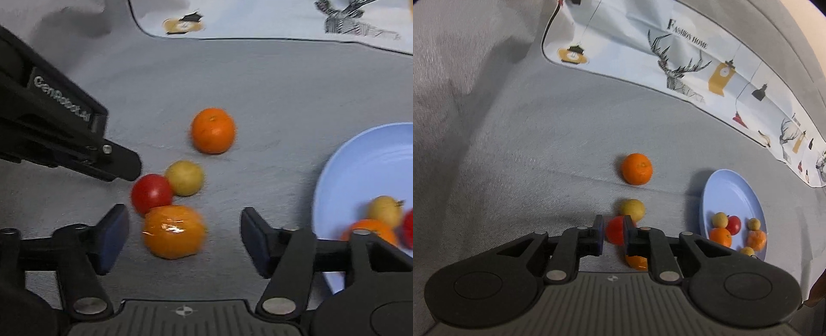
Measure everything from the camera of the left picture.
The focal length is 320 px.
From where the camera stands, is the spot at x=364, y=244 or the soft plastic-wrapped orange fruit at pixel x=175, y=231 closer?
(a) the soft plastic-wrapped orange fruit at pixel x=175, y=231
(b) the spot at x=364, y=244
b
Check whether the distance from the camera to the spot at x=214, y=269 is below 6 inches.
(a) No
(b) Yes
a
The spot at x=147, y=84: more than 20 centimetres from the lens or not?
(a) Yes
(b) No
a
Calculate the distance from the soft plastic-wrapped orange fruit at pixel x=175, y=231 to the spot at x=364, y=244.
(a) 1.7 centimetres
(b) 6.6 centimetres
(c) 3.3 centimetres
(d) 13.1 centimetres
d
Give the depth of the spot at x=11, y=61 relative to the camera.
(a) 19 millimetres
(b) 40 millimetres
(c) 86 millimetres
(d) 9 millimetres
c
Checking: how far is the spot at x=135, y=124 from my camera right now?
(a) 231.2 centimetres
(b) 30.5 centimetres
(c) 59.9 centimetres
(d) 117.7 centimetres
b
